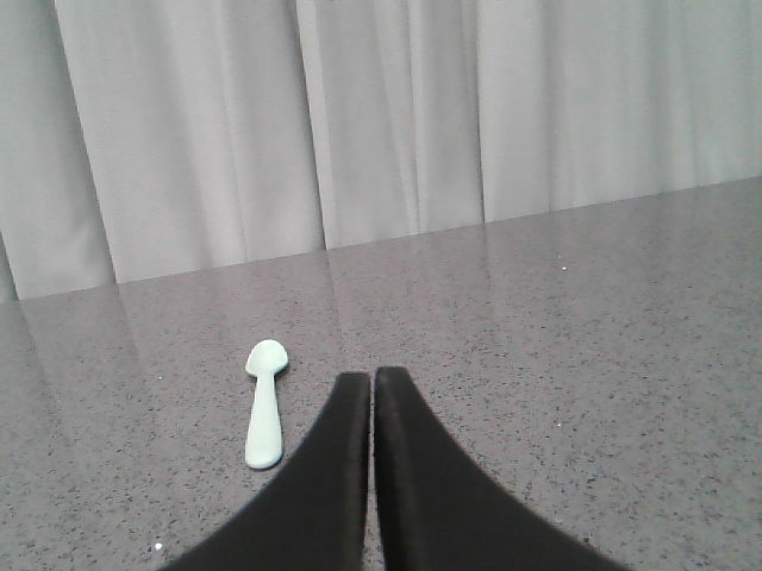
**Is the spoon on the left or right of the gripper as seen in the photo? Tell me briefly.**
Looks like left.

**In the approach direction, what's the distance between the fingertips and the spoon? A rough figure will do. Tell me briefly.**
12 in forward.

